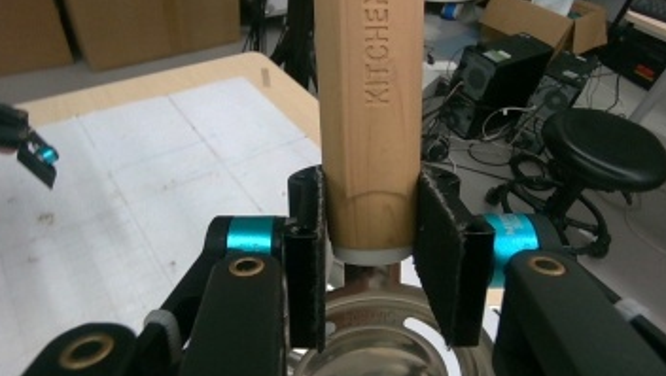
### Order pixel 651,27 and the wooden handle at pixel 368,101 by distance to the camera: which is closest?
the wooden handle at pixel 368,101

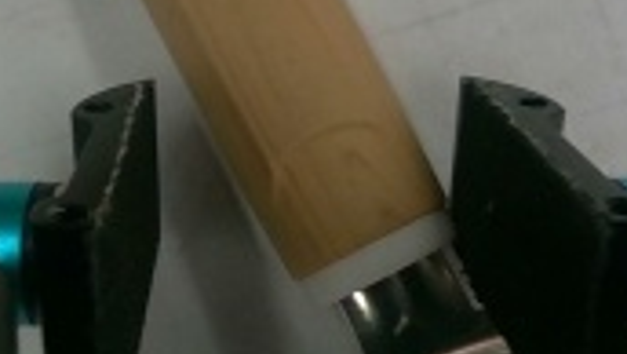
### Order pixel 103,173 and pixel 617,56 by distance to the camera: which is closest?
pixel 103,173

